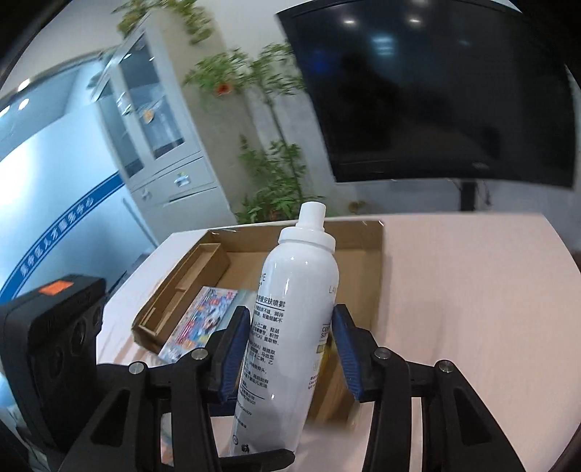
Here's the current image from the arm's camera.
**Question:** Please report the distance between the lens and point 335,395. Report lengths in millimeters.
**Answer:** 229 mm

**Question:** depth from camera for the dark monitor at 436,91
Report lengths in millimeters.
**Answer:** 418 mm

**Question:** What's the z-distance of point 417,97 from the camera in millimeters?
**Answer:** 461 mm

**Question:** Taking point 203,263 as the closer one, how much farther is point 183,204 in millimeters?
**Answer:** 498 mm

